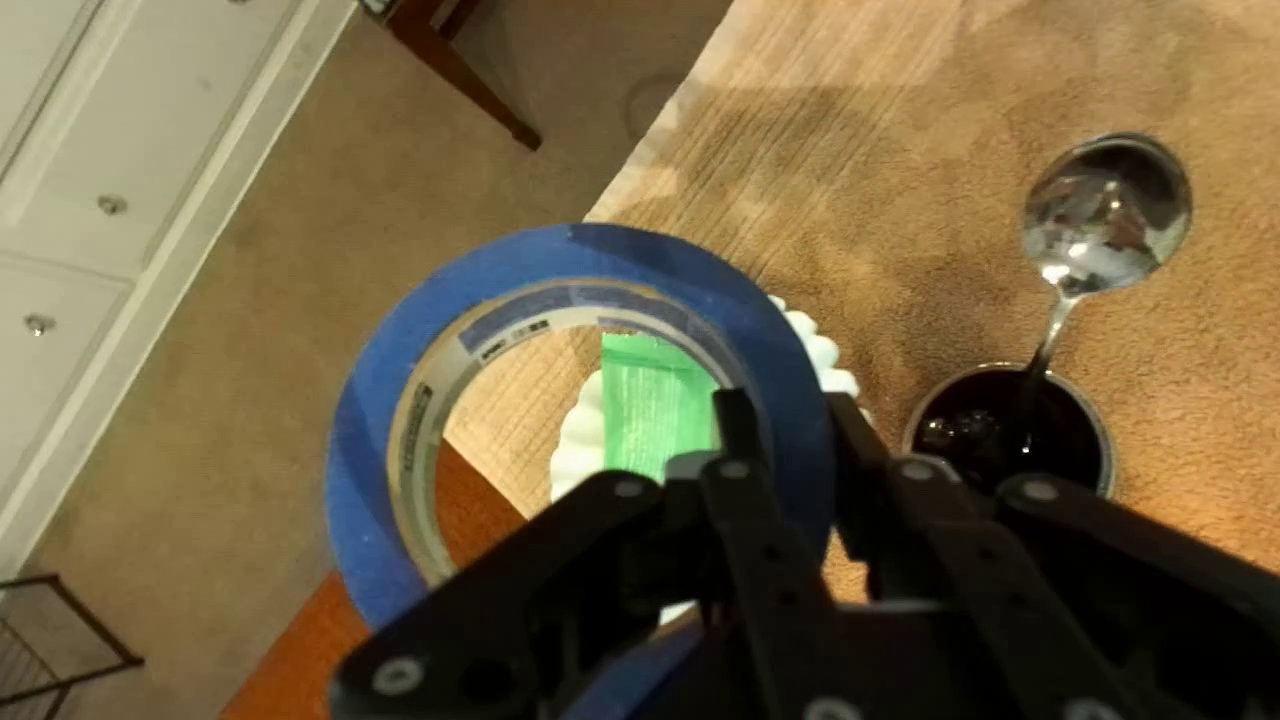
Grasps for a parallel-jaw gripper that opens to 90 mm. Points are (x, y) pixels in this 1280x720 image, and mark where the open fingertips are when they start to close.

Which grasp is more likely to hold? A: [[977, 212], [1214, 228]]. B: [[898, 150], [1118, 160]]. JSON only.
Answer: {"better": "A", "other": "finger_hits_object"}

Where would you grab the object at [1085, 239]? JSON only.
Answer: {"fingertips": [[1003, 171], [1177, 295]]}

